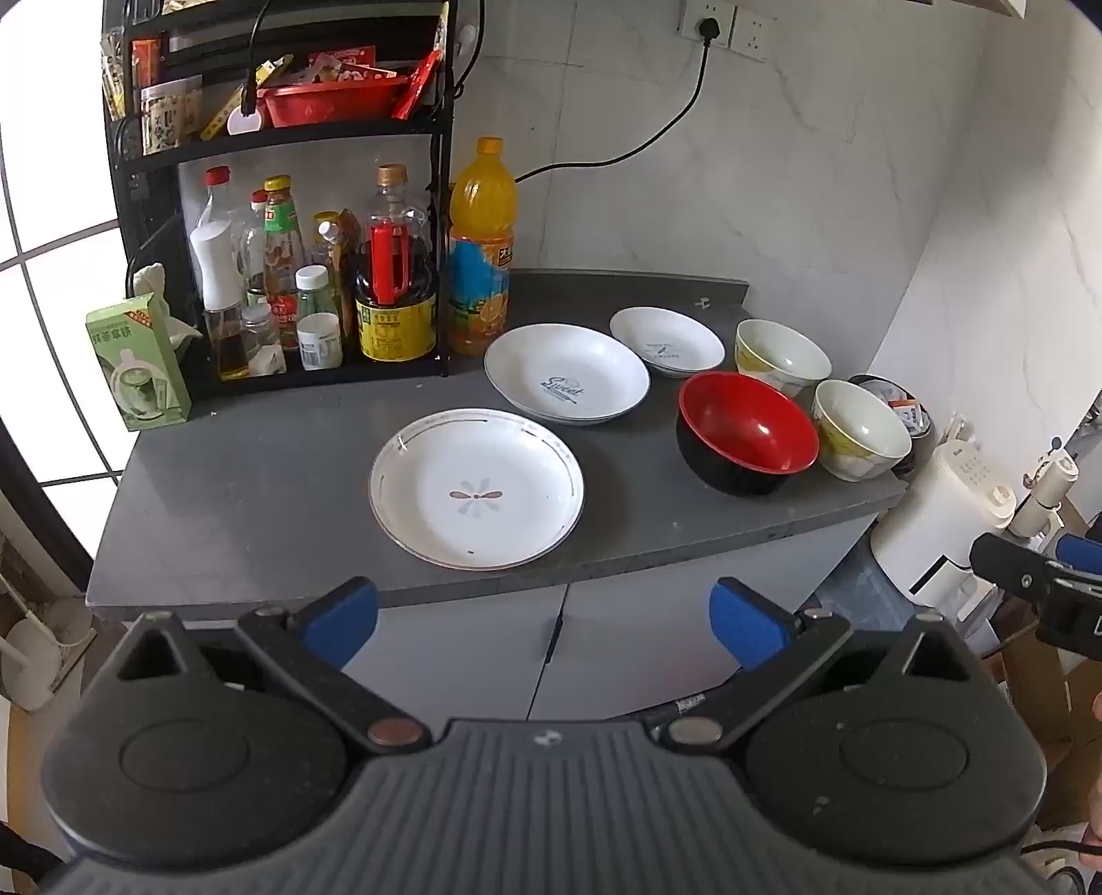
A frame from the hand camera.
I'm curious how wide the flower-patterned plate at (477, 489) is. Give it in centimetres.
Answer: Around 20.1 cm, I'd say.
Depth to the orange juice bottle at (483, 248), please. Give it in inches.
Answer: 22.3 in.
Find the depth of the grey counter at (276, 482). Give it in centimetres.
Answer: It's roughly 48.2 cm from the lens.
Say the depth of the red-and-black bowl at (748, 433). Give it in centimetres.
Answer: Depth: 58.8 cm.
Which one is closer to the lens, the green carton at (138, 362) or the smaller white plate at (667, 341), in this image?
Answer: The green carton is closest.
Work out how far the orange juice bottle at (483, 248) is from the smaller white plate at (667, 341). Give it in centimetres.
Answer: About 32.6 cm.
